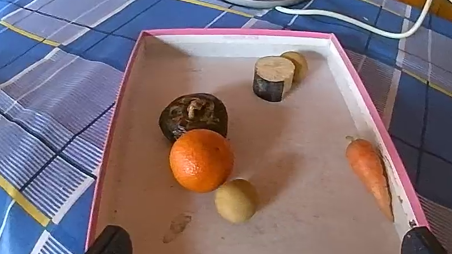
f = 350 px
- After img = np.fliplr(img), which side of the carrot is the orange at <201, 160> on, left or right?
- Right
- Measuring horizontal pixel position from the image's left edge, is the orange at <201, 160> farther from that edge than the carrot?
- No
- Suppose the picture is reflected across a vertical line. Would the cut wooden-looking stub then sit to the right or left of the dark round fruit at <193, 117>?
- Left
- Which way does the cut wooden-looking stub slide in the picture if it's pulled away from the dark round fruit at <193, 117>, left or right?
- Right
